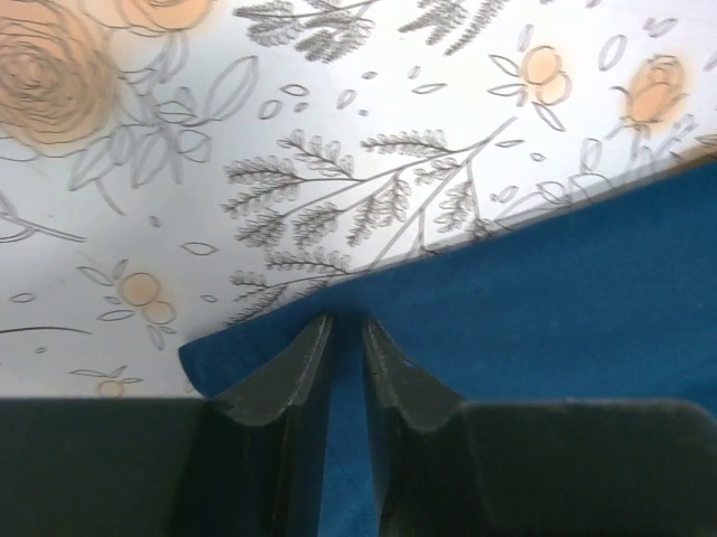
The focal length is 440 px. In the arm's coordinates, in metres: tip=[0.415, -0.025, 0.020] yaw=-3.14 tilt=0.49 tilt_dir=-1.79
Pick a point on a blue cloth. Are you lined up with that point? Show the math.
Blue cloth: at (590, 302)
Going straight down, the gripper lands at: (344, 321)
Offset right in the image ≈ 0.091 m
Offset up in the image ≈ 0.003 m
Image right, in the arm's axes = (cos(yaw), sin(yaw)) = (cos(-3.14), sin(-3.14)) = (-1.000, -0.002)
Image up, in the arm's axes = (-sin(yaw), cos(yaw)) = (0.002, -1.000)
Move = offset right × image right + offset up × image up = 0.091 × (-1.000, -0.002) + 0.003 × (0.002, -1.000) = (-0.091, -0.003) m
Goal = tip + move = (0.415, -0.025) + (-0.091, -0.003) = (0.324, -0.028) m
Distance to move = √((-0.091)² + (-0.003)²) = 0.091 m
Lined up (within 0.02 m)? 0.091 ≥ 0.02, so no
